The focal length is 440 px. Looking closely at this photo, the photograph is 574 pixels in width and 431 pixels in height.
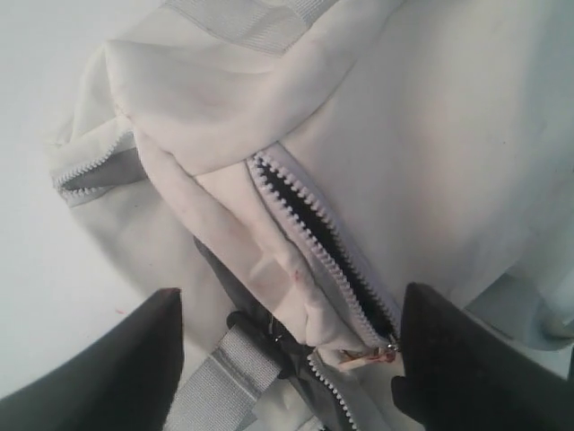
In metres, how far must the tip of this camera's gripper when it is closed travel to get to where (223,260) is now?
0.053

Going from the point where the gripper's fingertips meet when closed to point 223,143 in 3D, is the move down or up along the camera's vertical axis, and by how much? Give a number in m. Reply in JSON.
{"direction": "up", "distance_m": 0.050}

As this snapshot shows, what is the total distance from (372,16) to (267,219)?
0.102 m

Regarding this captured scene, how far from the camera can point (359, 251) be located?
174 mm

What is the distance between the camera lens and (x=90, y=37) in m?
0.291

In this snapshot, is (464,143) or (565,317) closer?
(464,143)

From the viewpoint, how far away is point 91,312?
27.6 centimetres

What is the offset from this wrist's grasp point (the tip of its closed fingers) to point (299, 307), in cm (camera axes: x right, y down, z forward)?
(0.4, 1.3, 5.6)

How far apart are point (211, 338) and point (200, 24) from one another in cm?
18.3

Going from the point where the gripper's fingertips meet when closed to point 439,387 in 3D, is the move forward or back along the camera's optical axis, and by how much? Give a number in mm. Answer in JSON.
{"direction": "back", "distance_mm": 24}

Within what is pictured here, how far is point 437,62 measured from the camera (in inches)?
7.97

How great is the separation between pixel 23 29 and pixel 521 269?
0.374m

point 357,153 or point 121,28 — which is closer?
point 357,153

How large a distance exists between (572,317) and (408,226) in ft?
0.713

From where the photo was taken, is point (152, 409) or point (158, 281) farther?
point (158, 281)

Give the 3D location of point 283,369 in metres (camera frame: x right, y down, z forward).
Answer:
(-0.001, 0.098, 0.251)

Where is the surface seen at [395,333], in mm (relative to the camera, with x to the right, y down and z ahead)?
(47, 59, 190)

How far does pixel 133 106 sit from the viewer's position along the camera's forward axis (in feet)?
0.533

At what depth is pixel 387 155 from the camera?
0.186 m

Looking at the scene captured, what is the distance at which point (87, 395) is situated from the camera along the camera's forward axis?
0.227 feet

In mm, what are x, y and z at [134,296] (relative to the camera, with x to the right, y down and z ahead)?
(-90, 60, 265)

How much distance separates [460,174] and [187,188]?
4.89 inches

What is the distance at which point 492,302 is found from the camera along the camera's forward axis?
0.310 metres

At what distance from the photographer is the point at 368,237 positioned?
0.178 meters

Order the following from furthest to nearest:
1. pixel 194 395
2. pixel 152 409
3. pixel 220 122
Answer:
pixel 194 395 → pixel 220 122 → pixel 152 409

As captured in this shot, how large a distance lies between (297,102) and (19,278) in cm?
22.4

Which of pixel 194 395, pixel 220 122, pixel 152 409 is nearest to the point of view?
pixel 152 409
